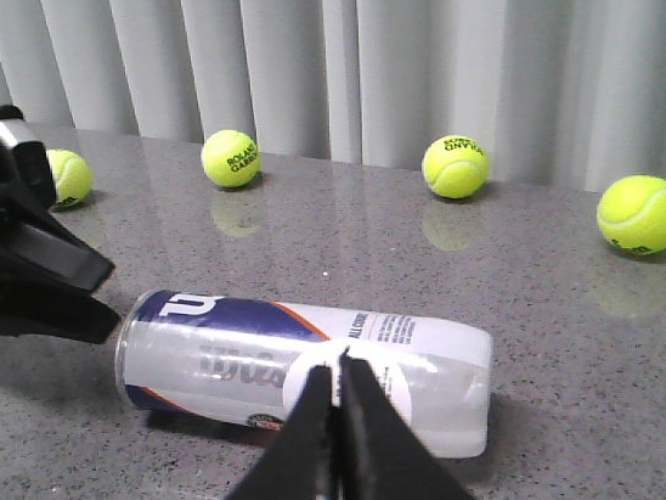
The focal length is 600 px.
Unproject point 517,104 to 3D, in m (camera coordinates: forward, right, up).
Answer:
(0.655, 0.201, 0.159)

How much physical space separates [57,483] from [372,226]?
366 mm

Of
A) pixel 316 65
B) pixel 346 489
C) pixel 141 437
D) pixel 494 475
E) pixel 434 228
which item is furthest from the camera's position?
pixel 316 65

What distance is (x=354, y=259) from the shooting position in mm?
547

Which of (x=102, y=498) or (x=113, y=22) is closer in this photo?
(x=102, y=498)

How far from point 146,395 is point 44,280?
8.6 cm

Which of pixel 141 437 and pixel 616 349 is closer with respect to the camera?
pixel 141 437

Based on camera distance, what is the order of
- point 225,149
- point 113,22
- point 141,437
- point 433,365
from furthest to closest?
point 113,22 → point 225,149 → point 141,437 → point 433,365

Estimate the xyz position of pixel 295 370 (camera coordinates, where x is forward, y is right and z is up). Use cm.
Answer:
(30.9, -1.9, -6.2)

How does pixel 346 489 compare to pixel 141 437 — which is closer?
pixel 346 489

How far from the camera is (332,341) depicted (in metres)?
0.31

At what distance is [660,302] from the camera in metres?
0.46

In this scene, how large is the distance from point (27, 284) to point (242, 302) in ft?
0.42

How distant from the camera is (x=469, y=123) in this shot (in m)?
0.69

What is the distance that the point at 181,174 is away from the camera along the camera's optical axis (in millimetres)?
775

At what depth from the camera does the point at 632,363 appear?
40.1 cm

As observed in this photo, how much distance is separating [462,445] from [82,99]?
0.90m

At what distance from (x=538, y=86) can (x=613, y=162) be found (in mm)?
112

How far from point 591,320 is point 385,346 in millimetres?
215

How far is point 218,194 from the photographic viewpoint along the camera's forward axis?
27.89 inches

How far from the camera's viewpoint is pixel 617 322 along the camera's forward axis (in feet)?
1.45

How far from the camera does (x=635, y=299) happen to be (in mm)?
466

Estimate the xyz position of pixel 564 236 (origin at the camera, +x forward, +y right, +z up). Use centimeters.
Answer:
(56.5, 21.7, 1.3)
